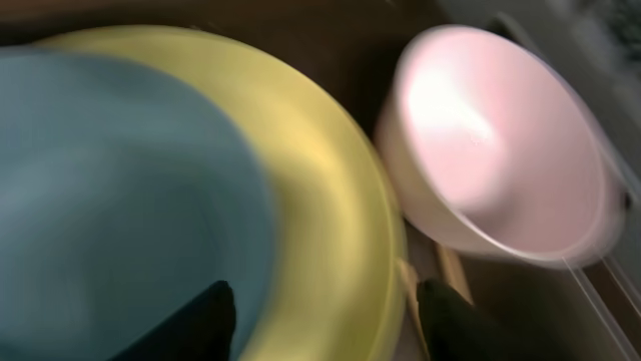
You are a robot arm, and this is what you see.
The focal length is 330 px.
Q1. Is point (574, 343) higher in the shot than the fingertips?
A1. No.

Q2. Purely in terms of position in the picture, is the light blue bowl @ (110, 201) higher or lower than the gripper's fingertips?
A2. In the picture, the light blue bowl @ (110, 201) appears higher than the gripper's fingertips.

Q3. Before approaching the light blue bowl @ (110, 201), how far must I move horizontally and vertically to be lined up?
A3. Adjust 9 centimetres to the left and 1 centimetre up.

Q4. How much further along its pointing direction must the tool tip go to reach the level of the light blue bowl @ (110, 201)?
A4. The light blue bowl @ (110, 201) is 4 centimetres ahead.

